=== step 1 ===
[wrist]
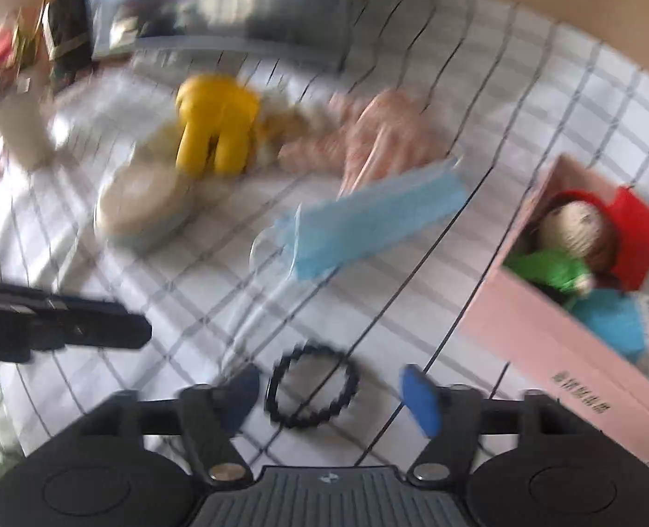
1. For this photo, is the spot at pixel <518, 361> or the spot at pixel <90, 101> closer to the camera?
The spot at pixel <518, 361>
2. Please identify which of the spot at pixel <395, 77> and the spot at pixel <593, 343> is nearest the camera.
The spot at pixel <593, 343>
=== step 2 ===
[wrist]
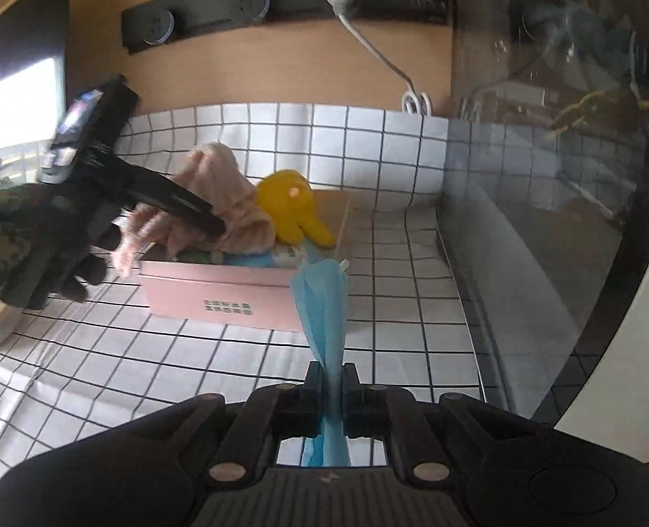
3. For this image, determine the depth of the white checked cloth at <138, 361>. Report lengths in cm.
27.0 cm
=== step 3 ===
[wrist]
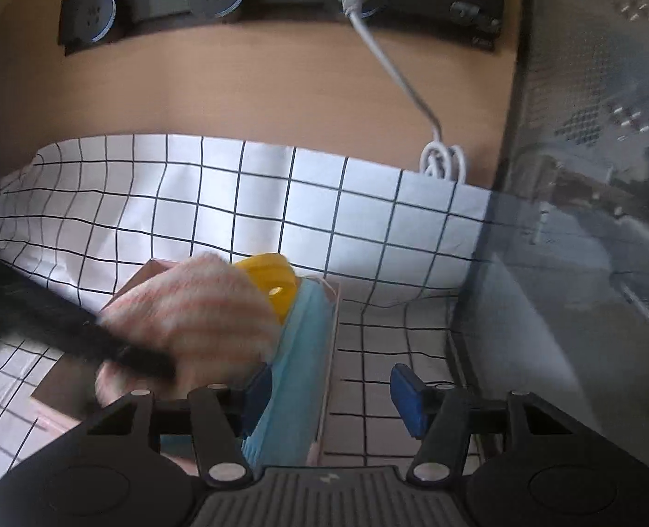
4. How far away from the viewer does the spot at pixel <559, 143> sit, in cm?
17.3 cm
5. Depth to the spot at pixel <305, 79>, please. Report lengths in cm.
29.1 cm
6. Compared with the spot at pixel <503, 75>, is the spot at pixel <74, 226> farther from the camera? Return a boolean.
True
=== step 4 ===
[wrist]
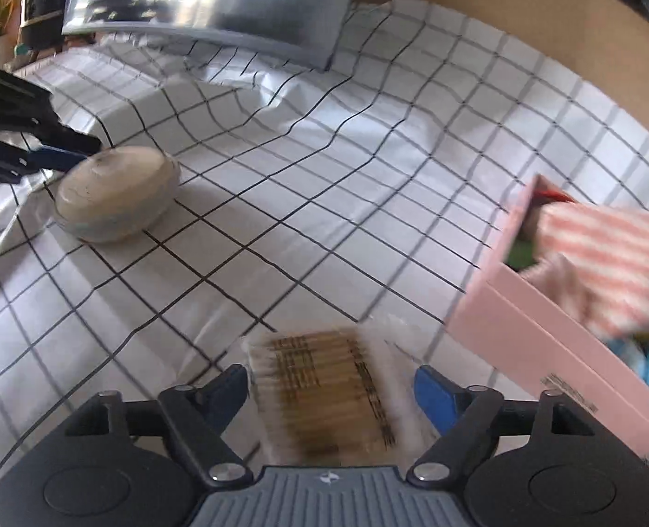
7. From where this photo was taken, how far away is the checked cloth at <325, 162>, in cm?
33.1 cm
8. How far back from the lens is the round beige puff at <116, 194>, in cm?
19.4 cm
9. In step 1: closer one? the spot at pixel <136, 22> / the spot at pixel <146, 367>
The spot at pixel <146, 367>
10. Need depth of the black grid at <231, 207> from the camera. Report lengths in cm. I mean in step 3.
31.0 cm
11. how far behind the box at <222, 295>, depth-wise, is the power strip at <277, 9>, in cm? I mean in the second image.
7.3 cm
